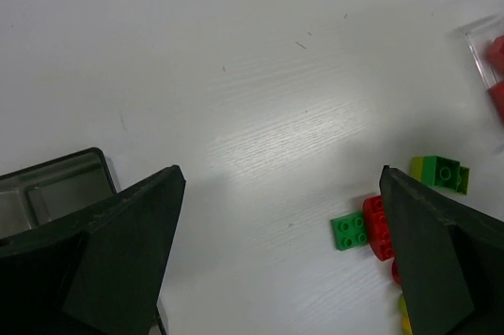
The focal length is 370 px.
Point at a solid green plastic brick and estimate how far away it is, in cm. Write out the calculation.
Location: (348, 227)
Edges: (345, 216), (353, 247)
Size in the image = sqrt((353 - 345)**2 + (247 - 216)**2) = 32 px
Real size ~ 3.1 cm
Depth = focal length * real size / size in the image = 370 * 3.1 / 32 = 35.8 cm
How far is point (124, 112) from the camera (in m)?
0.322
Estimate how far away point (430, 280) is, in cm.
9.5
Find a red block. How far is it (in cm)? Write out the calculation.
Location: (373, 213)
Edges: (370, 198), (384, 260)
Size in the image = sqrt((384 - 370)**2 + (260 - 198)**2) = 64 px
Real size ~ 6.3 cm
Depth = focal length * real size / size in the image = 370 * 6.3 / 64 = 36.4 cm
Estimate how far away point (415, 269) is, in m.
0.107
